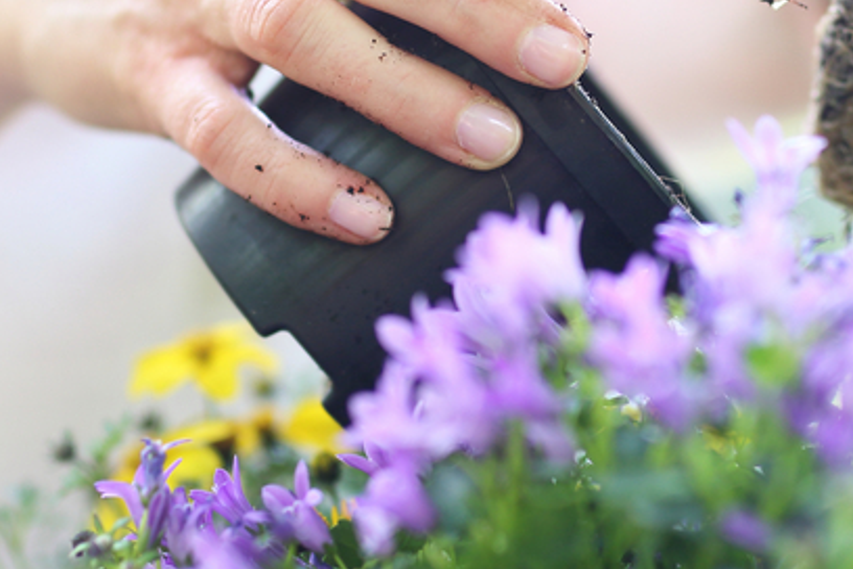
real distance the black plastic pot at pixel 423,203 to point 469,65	3.1 centimetres
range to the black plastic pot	31.5 centimetres
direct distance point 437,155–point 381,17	4.5 centimetres
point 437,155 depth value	31.5 centimetres
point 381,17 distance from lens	34.3 centimetres
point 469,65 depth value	31.8 centimetres
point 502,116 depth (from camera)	30.7 centimetres
